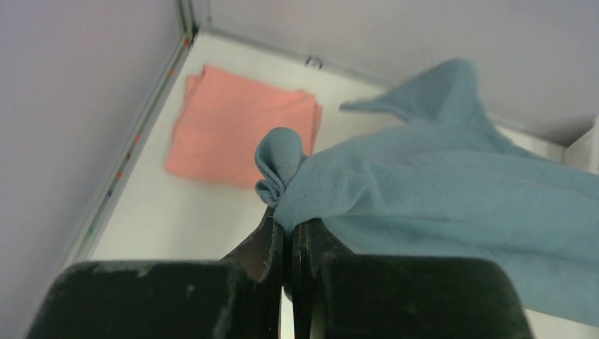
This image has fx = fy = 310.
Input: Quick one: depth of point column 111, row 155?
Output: Somewhere near 539 mm.
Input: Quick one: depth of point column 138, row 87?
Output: Somewhere near 561 mm.
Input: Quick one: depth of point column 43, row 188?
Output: Somewhere near 404 mm.
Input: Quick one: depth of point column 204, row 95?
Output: Somewhere near 571 mm.
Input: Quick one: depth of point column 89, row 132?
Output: Somewhere near 464 mm.
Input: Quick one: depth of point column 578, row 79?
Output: Somewhere near 581 mm.
